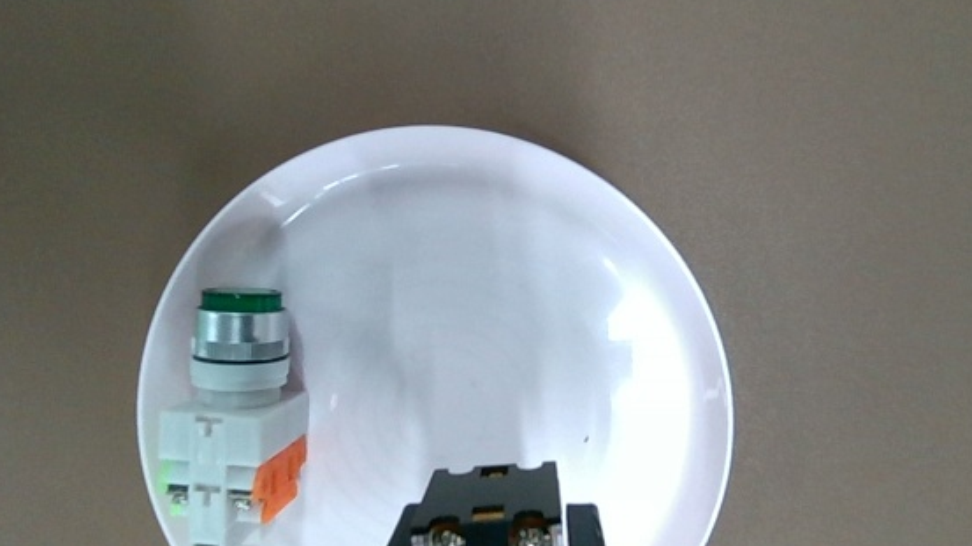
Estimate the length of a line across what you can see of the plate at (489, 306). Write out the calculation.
True size ≈ 17.8 cm
Opposite edges: (140, 394), (717, 338)
Size in pixels = sqrt((717 - 140)^2 + (394 - 338)^2) = 580 px
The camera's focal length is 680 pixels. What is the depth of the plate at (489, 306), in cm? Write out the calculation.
Distance from the camera = focal length * true size / size in pixels = 680 * 17.8 / 580 = 20.9 cm
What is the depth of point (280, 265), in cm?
21.7
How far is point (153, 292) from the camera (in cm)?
22.5
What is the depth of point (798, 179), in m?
0.22
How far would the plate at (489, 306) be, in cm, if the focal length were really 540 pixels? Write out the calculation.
Distance from the camera = focal length * true size / size in pixels = 540 * 17.8 / 580 = 16.6 cm
